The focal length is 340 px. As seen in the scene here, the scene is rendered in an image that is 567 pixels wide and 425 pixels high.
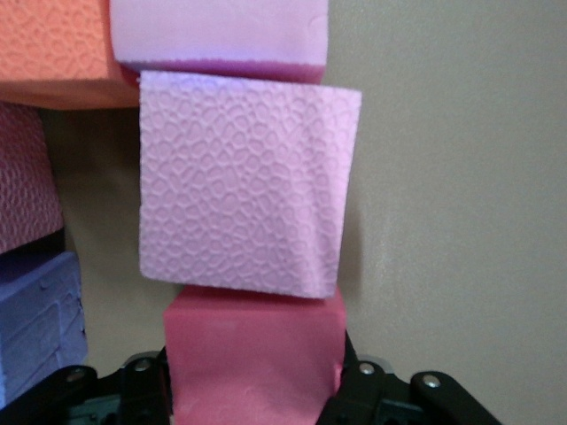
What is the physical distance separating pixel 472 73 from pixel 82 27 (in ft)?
0.478

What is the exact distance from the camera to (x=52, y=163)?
0.161 meters

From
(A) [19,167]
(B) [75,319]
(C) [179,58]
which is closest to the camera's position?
(C) [179,58]

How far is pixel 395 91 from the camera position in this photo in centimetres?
14.9

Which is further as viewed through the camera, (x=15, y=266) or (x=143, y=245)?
(x=15, y=266)

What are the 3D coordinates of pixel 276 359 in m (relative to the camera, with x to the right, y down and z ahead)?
(-0.003, 0.046, 0.110)

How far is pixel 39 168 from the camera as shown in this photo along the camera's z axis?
0.151 meters

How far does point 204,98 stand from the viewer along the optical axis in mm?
92

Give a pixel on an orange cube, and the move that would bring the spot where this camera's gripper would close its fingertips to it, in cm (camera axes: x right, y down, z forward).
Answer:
(53, 53), offset (-5.3, -10.7, -7.1)

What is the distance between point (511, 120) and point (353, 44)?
0.251 feet

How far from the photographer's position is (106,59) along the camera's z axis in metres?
0.093

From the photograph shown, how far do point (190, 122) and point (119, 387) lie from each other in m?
0.087

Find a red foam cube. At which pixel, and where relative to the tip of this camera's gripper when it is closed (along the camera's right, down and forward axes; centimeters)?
(252, 354), offset (0.0, -1.8, -5.4)

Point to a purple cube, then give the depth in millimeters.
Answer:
(35, 319), 136 millimeters

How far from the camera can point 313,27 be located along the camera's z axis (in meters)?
0.091

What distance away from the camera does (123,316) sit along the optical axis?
0.573 ft

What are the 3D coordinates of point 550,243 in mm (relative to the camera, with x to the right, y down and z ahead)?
(123, 13, 158)

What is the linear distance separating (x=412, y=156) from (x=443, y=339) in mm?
92

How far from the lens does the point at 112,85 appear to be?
0.103m
